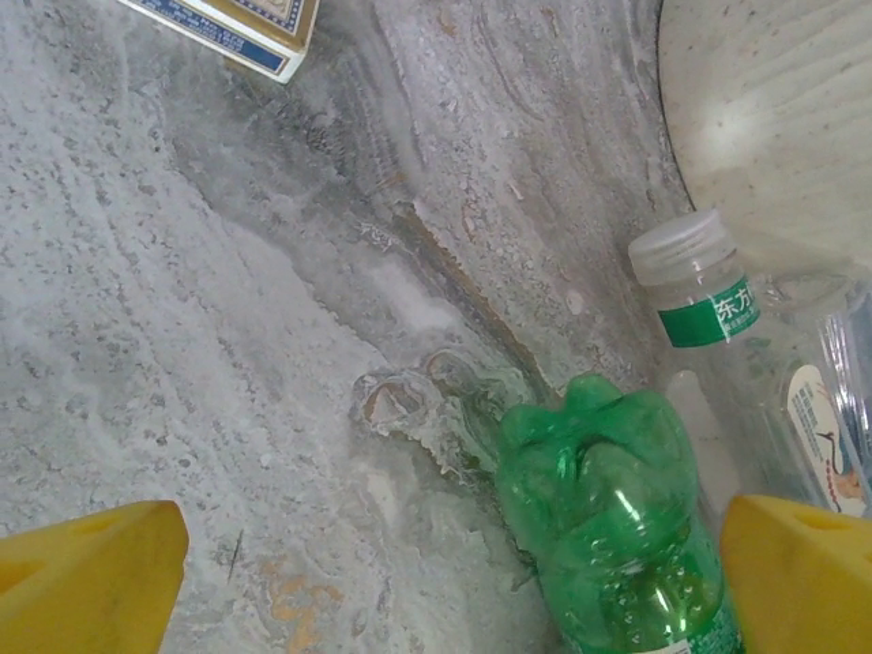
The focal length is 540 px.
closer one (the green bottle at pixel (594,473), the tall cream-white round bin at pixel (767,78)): The green bottle
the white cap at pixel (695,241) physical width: 2.6 centimeters
